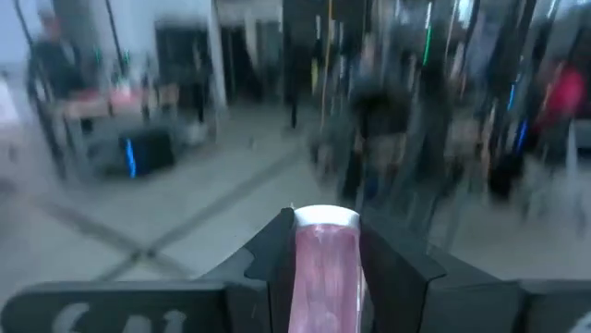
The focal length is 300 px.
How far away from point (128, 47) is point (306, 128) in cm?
270.4

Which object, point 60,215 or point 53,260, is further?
point 60,215

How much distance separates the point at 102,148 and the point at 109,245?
4.650 ft

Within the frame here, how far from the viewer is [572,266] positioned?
2.041m

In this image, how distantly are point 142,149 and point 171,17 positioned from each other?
2.131 meters

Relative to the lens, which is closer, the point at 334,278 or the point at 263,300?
the point at 263,300

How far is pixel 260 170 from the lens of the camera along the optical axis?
3.556m

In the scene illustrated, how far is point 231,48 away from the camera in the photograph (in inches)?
201.75

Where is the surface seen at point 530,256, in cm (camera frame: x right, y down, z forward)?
(166.5, 62.4, 212.0)

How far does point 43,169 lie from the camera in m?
3.529

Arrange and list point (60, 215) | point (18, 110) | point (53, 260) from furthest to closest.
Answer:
point (18, 110), point (60, 215), point (53, 260)

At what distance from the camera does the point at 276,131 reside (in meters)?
4.873

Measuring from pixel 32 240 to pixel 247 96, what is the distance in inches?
146.09

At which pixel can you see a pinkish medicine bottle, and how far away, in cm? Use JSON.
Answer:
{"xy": [325, 268], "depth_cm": 10.1}

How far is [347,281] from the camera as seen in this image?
3.99 inches

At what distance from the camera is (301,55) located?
186.31 inches

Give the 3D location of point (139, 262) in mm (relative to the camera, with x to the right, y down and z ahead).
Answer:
(-1144, 669, 2143)

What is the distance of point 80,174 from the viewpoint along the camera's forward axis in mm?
3390
